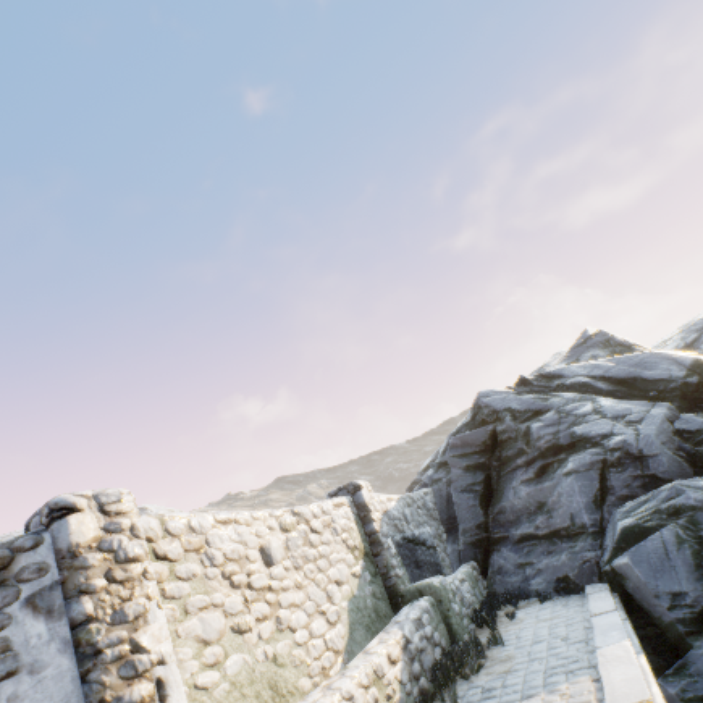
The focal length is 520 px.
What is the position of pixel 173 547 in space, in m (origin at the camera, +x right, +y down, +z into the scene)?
(-1.72, 1.91, 4.71)

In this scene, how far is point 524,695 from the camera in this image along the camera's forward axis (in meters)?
5.22

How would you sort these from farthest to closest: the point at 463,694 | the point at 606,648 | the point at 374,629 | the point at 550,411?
1. the point at 550,411
2. the point at 374,629
3. the point at 463,694
4. the point at 606,648

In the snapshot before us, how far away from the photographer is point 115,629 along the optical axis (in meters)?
3.57

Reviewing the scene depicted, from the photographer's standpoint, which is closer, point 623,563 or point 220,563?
point 220,563

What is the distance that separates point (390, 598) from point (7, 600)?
6.43m

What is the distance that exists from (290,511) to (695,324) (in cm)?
2023

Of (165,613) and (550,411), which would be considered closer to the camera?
(165,613)

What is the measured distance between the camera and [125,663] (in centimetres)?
349

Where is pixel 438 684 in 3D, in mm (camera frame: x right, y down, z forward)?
(1145, 4410, 6340)

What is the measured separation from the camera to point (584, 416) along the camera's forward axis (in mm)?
10752

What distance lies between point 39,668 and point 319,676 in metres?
3.41

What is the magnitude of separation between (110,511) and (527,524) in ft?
29.8

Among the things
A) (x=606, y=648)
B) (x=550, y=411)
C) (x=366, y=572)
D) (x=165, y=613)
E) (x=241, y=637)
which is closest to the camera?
(x=165, y=613)

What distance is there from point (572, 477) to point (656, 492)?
1.50 meters

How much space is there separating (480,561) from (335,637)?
635cm

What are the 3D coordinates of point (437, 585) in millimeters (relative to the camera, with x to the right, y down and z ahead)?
(1385, 3862, 8055)

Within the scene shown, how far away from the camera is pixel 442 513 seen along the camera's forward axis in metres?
14.0

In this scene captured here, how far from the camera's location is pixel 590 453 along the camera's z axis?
31.9ft

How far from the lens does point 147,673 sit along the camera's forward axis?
3.57m

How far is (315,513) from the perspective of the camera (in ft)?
25.2

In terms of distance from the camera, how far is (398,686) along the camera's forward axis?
560cm

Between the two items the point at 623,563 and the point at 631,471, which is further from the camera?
the point at 631,471
